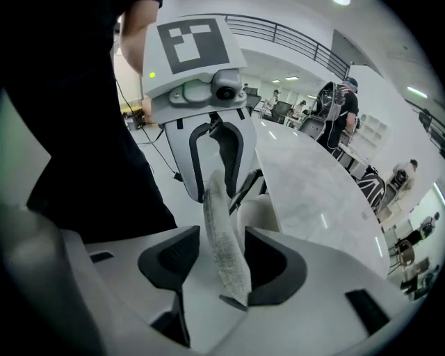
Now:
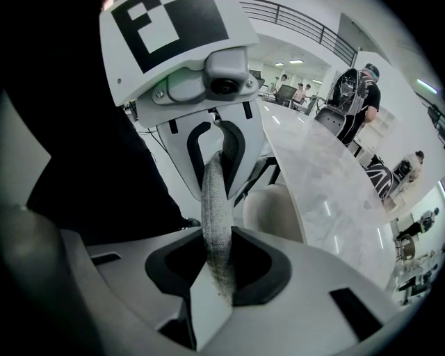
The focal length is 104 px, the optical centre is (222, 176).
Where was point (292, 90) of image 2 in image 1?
[287, 106]
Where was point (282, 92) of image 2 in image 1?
[278, 108]
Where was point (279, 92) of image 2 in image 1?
[275, 108]
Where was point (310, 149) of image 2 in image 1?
[298, 162]
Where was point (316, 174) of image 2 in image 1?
[302, 184]
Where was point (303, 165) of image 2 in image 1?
[289, 176]
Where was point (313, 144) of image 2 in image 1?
[301, 157]
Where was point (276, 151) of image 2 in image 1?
[264, 164]
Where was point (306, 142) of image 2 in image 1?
[295, 156]
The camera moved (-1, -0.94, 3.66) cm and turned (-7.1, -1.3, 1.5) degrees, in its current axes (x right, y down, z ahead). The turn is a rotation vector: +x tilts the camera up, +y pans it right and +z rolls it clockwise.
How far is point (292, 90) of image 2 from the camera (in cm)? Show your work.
Same point in image 1: (287, 106)
Lens distortion: too large to triangulate
Estimated depth ≈ 186.7 cm
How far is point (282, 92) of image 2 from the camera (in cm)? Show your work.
Same point in image 1: (278, 108)
Lens distortion: too large to triangulate
Estimated depth ≈ 203.5 cm
